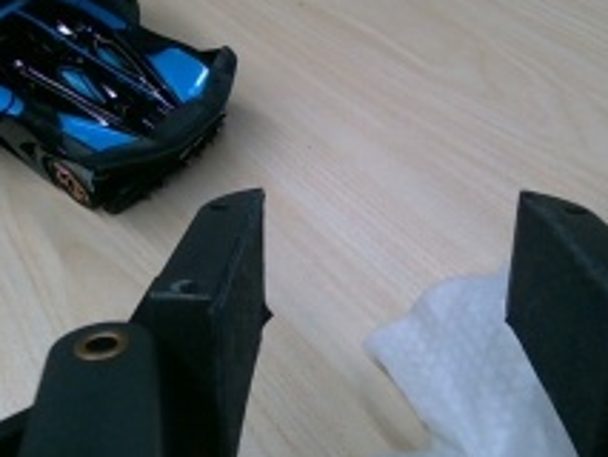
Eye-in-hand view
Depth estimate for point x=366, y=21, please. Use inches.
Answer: Close to 11.0 inches.
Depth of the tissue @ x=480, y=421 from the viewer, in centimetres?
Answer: The depth is 15.1 centimetres.
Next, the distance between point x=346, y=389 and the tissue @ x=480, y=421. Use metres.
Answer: ~0.037 metres
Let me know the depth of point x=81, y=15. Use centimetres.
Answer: That's 23.2 centimetres.
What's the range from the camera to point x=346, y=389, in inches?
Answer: Looks like 6.8 inches.
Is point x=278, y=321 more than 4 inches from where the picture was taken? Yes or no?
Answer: yes
